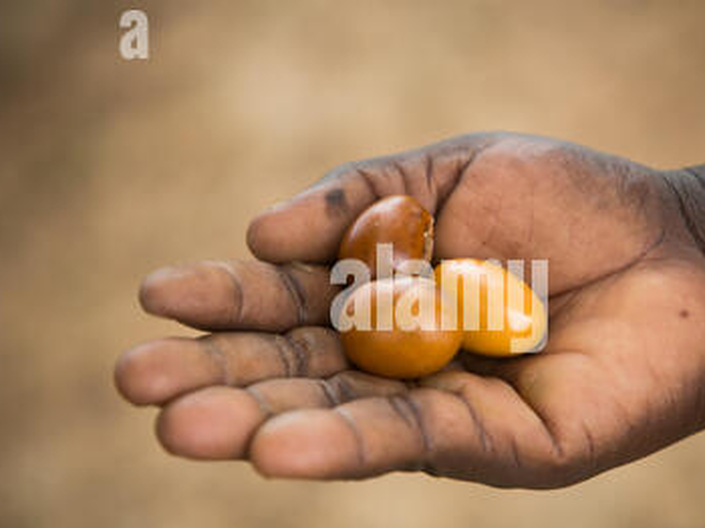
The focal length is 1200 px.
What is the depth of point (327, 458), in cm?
26.1
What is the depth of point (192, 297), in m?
0.296
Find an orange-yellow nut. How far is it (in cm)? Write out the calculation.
Pixel: (401, 331)
Edge pixels: (339, 321), (462, 335)
Apparent size = √((462 − 339)² + (335 − 321)²) = 124 px
True size ≈ 3.1 cm
Depth = focal length × true size / apparent size = 1200 × 3.1 / 124 = 30.0 cm
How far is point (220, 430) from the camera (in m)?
0.264
